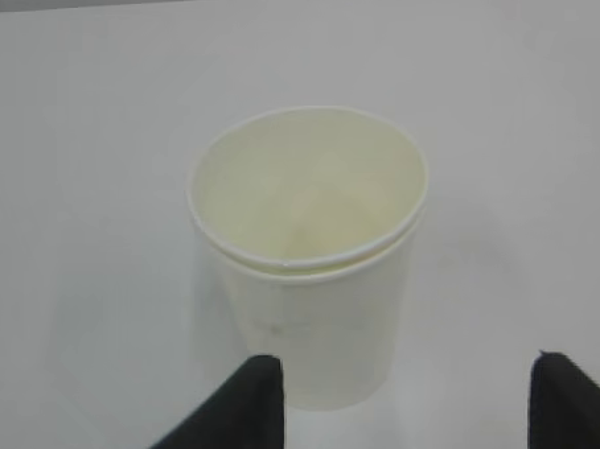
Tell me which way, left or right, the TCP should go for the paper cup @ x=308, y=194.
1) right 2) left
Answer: 2) left
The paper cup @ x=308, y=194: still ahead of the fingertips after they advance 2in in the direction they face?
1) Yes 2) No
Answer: 1) Yes
